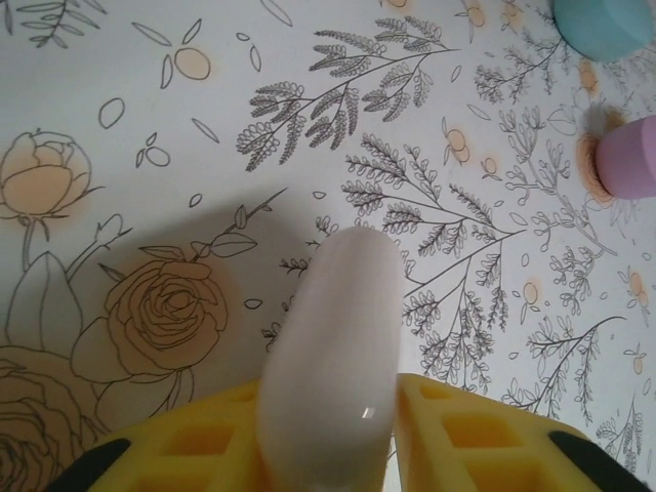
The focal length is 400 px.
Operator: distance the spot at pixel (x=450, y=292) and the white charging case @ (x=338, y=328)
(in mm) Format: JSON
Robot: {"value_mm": 87}
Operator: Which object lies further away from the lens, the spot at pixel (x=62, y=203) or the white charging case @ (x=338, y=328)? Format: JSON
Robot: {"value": "spot at pixel (x=62, y=203)"}
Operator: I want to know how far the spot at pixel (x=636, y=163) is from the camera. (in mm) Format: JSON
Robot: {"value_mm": 192}
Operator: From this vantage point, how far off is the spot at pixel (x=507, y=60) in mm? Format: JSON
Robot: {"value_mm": 183}
